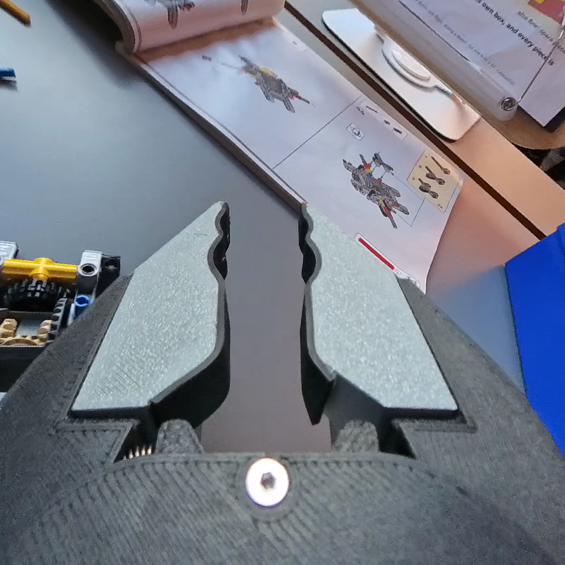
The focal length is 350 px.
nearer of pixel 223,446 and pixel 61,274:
pixel 61,274
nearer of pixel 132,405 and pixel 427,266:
pixel 132,405
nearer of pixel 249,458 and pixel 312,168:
pixel 249,458
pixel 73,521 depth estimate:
1.9 inches
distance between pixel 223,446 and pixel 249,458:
4.3 inches
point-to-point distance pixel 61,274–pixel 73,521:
4.3 inches
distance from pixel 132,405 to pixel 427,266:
9.7 inches
